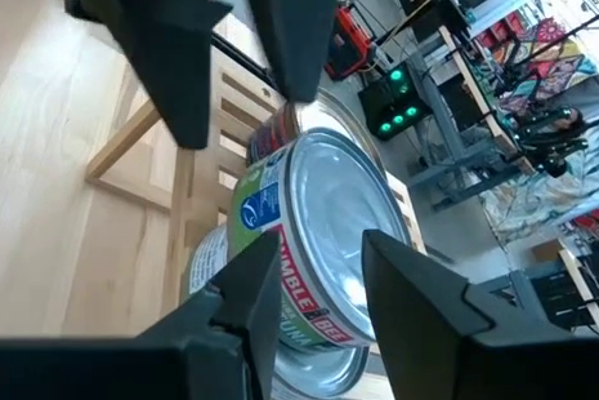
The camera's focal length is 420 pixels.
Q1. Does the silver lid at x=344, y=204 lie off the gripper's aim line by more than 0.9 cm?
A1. yes

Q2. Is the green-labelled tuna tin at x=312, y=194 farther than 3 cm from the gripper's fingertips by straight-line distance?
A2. yes

